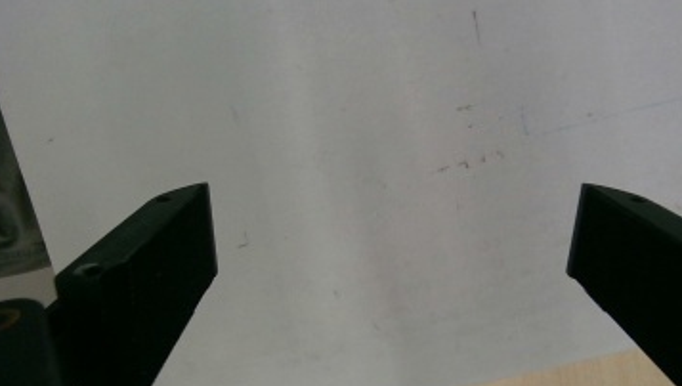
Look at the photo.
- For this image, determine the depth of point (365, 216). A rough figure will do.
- Maybe 21cm.
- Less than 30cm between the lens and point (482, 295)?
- yes
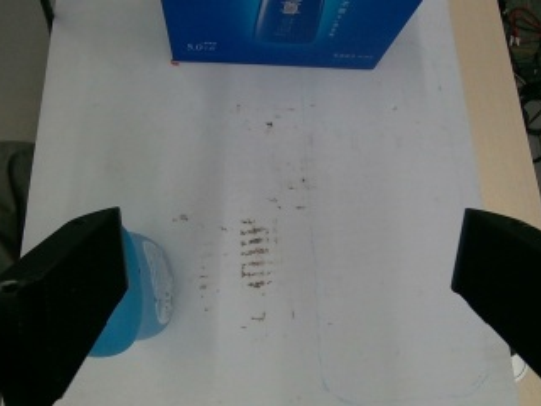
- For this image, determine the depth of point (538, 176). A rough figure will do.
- Maybe 126cm.
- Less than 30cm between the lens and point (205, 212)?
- no
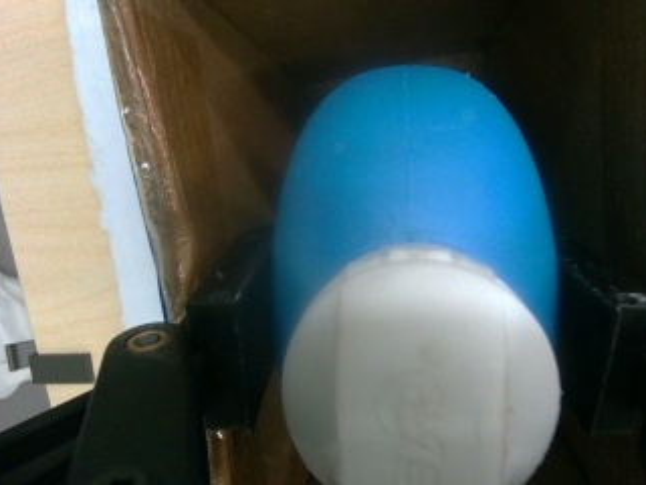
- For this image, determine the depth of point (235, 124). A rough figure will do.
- Maybe 12cm.
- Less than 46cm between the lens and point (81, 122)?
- yes
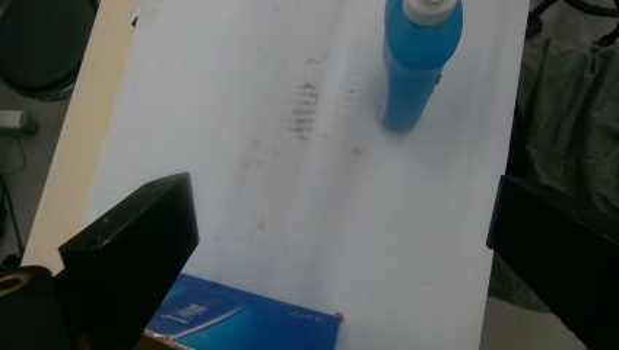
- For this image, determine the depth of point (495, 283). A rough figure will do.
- Maybe 46cm.
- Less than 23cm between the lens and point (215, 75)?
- no
